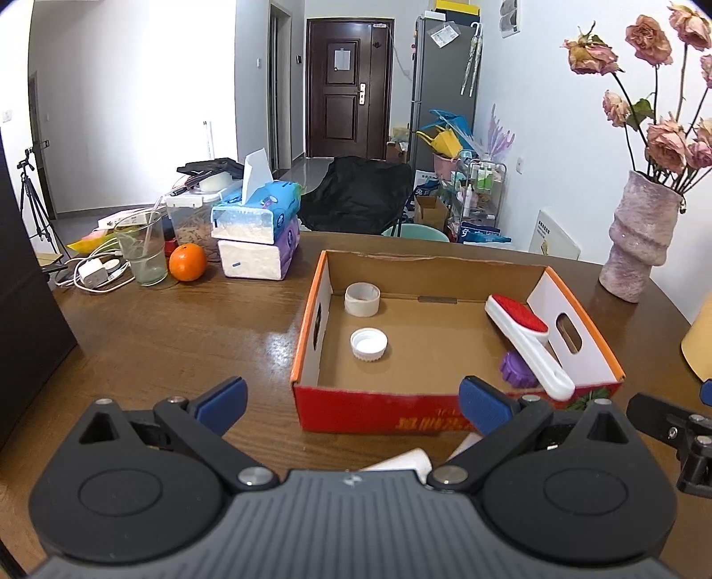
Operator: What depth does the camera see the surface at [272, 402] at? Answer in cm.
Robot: 31.9 centimeters
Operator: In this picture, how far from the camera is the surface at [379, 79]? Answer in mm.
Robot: 3821 millimeters
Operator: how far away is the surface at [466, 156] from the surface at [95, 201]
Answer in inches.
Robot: 146.5 inches
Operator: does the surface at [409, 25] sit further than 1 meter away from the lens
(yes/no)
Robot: yes
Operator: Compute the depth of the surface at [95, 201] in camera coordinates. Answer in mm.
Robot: 2747 millimeters
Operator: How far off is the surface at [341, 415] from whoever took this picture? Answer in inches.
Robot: 10.6 inches
